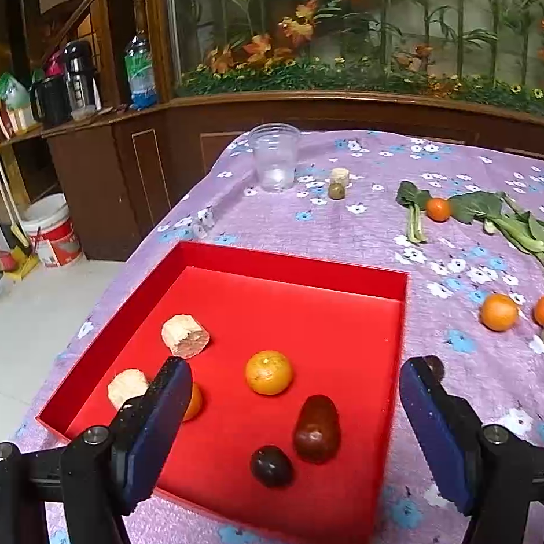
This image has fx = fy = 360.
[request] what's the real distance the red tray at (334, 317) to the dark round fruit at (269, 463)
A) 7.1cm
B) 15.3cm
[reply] B
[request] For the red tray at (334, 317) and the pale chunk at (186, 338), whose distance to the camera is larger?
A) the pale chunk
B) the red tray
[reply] B
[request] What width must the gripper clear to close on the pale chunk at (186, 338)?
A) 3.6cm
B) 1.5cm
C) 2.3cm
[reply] A
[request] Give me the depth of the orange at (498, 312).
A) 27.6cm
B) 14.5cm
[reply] A
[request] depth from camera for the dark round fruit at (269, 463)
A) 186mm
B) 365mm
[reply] A
